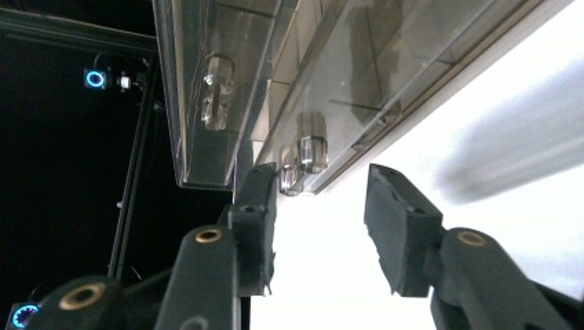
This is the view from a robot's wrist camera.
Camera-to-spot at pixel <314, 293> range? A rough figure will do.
Roughly 23 cm.
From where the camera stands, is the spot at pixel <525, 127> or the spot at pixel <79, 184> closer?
The spot at pixel <525, 127> is closest.
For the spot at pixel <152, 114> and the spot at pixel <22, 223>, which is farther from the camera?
The spot at pixel <152, 114> sits farther back.
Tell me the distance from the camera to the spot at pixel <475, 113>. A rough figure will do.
Roughly 10 cm from the viewpoint.
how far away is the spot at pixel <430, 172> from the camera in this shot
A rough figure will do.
Somewhere near 12 cm.
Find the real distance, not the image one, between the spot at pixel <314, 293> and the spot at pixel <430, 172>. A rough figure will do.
roughly 15 cm
